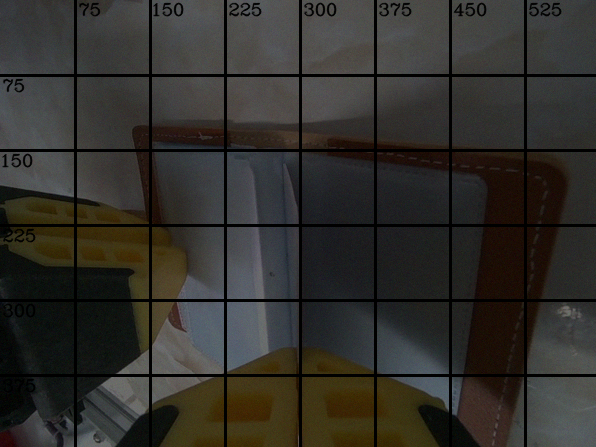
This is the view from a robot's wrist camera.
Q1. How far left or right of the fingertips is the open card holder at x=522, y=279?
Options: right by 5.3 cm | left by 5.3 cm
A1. right by 5.3 cm

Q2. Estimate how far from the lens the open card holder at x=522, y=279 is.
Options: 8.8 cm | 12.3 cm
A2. 8.8 cm

